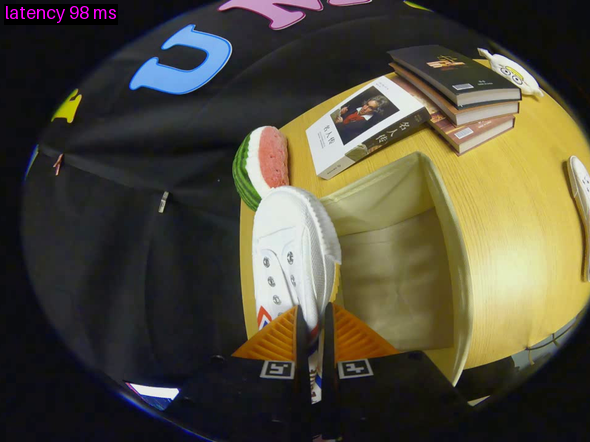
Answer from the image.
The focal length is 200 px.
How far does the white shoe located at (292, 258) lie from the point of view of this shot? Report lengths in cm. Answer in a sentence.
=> From where the picture was taken, the white shoe located at (292, 258) is about 13.8 cm away.
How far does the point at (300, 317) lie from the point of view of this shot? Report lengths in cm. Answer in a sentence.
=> From where the picture was taken, the point at (300, 317) is about 11.5 cm away.
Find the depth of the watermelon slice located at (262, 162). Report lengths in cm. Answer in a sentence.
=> The watermelon slice located at (262, 162) is at a depth of 48.5 cm.
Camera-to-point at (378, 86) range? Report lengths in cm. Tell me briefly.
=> The scene depth at the point at (378, 86) is 32.8 cm.
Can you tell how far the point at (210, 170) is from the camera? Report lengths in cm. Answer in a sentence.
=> The range from the camera to the point at (210, 170) is 93.8 cm.
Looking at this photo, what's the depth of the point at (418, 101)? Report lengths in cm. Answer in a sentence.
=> The point at (418, 101) has a depth from the camera of 24.7 cm.
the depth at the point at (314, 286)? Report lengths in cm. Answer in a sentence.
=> The camera sees the point at (314, 286) at a depth of 12.2 cm.
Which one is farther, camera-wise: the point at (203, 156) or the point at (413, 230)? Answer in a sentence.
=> Seen from the camera, of the point at (203, 156) and the point at (413, 230) the further one is the point at (203, 156).
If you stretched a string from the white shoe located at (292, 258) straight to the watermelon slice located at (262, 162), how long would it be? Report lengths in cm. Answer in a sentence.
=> The estimated distance from the watermelon slice located at (262, 162) to the white shoe located at (292, 258) is 40.7 cm.
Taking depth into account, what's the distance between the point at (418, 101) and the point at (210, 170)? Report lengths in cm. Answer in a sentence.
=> Between the point at (418, 101) and the point at (210, 170), the distance is 94.5 cm.
